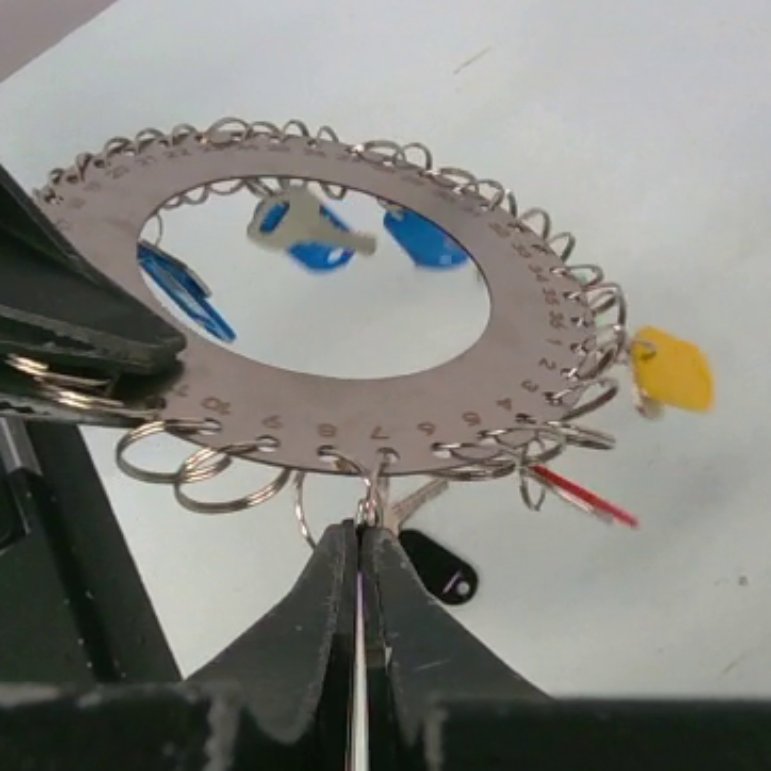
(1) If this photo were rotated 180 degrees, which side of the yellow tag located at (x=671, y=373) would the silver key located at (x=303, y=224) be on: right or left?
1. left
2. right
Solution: 2.
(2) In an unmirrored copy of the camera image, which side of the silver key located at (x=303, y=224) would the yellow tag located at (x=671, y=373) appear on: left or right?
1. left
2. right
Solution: 2.
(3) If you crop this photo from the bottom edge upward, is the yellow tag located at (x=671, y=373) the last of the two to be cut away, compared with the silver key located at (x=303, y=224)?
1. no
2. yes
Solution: 1.
